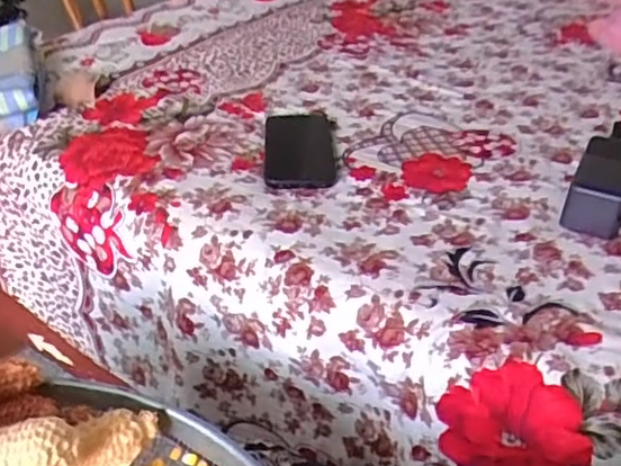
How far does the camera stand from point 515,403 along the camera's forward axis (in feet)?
1.550

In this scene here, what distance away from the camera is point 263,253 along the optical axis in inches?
23.05

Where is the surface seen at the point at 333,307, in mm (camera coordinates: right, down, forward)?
(19, 63, 544)

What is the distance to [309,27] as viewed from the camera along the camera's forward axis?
1.042 metres

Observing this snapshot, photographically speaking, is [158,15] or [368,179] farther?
[158,15]

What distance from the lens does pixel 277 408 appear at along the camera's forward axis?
657 millimetres

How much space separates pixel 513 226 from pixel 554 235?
37 mm

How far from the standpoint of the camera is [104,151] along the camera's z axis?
69.5 centimetres

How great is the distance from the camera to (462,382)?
49.2cm

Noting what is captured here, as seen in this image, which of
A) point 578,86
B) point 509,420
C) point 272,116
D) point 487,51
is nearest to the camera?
point 509,420

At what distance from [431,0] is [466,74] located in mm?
339

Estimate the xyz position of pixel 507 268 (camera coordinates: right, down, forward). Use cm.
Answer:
(17.4, 3.1, 57.2)

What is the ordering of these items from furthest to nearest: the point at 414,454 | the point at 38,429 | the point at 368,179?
the point at 368,179 > the point at 414,454 > the point at 38,429

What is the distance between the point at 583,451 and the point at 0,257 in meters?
0.675

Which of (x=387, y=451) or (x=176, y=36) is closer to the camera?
(x=387, y=451)

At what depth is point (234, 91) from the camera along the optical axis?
0.839 m

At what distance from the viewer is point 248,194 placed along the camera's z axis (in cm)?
66.2

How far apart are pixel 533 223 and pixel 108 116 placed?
50.2 cm

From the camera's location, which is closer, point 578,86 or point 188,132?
point 188,132

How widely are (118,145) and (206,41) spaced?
0.316 metres

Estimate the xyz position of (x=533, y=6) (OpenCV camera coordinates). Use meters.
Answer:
(0.389, -0.395, 1.146)

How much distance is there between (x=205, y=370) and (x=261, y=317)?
0.121 meters

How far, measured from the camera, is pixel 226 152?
727 mm
